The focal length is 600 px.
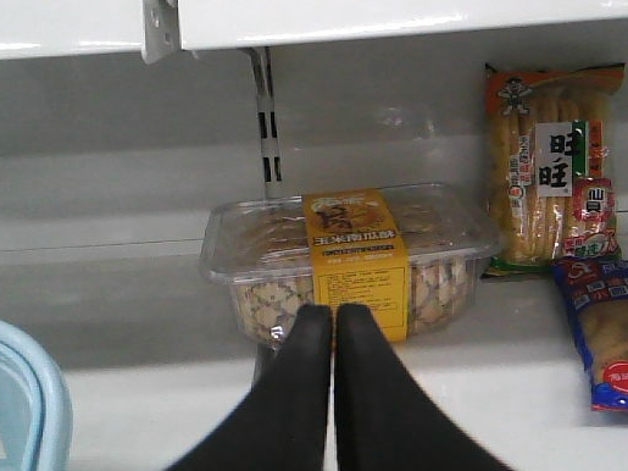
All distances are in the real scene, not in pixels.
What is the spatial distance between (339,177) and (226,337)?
22.0cm

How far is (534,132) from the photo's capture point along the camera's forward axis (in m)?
0.565

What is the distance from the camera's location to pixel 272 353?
0.492 meters

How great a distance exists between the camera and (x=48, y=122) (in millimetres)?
632

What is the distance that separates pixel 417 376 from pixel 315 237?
0.426ft

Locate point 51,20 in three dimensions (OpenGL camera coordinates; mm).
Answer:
(-109, 90, -251)

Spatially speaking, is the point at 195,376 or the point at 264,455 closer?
the point at 264,455

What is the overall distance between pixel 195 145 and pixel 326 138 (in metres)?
0.138

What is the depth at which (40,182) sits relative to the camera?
2.172 ft

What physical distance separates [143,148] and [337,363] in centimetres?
58.1

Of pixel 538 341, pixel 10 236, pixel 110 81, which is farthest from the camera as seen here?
pixel 10 236

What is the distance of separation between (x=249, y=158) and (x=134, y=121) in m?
0.123

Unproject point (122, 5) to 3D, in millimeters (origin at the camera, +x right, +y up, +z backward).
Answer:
(-79, 96, -248)

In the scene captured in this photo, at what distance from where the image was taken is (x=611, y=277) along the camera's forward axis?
1.633 feet

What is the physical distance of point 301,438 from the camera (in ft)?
0.239

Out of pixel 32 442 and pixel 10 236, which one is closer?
pixel 32 442

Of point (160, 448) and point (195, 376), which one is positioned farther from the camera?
point (195, 376)

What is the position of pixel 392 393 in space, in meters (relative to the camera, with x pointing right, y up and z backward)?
(0.011, -0.022, -0.084)

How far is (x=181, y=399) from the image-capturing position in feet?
1.484

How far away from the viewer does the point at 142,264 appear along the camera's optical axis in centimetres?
66.0

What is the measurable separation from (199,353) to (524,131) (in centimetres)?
36.2

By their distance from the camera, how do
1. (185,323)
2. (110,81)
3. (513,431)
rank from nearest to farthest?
1. (513,431)
2. (185,323)
3. (110,81)

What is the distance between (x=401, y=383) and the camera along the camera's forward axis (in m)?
0.087
